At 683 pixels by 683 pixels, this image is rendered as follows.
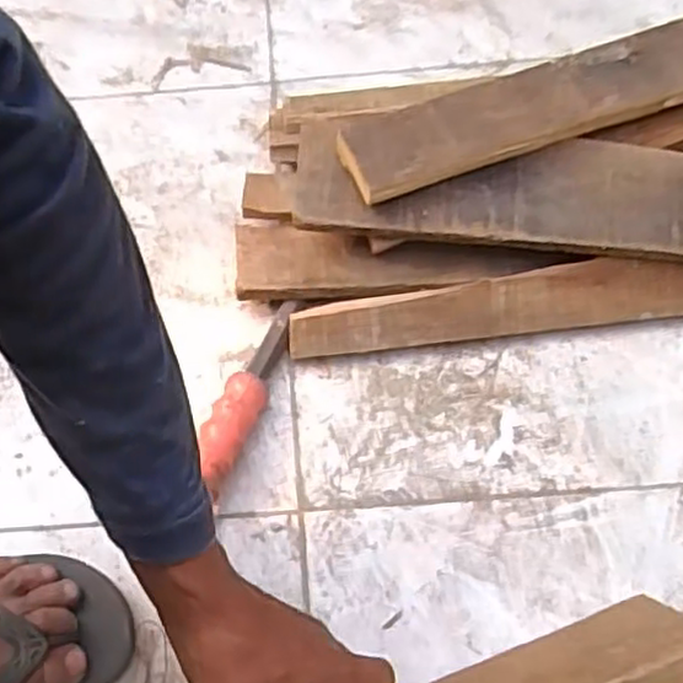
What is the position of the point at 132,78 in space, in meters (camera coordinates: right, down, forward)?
(-0.190, -0.232, 0.766)

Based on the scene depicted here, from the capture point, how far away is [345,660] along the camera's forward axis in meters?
0.406

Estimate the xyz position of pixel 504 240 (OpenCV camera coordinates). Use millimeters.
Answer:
(109, -65, 586)

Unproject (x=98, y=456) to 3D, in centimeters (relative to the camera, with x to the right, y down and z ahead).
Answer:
(-10.1, 4.8, 33.2)

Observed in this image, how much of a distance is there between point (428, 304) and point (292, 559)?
203 mm

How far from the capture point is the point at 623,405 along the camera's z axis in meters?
0.595

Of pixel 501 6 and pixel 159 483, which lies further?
pixel 501 6

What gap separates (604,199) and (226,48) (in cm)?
38.1

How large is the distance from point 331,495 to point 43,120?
1.115 feet

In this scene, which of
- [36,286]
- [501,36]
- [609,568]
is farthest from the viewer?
[501,36]

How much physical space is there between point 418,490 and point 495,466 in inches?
2.22

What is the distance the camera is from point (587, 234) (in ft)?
1.938

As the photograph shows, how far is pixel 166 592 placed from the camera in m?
0.359

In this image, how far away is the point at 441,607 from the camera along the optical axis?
51.5cm

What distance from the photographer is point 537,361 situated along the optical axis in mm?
612

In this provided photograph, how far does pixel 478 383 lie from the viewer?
601 mm

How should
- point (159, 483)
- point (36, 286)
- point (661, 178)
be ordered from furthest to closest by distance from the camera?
point (661, 178)
point (159, 483)
point (36, 286)

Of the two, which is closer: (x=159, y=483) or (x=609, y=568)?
(x=159, y=483)

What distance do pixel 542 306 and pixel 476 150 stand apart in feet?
0.391

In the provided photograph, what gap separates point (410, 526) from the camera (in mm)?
545

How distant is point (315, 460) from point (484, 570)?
13.6 cm

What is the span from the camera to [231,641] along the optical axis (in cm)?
35.7

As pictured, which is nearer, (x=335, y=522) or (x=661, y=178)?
(x=335, y=522)
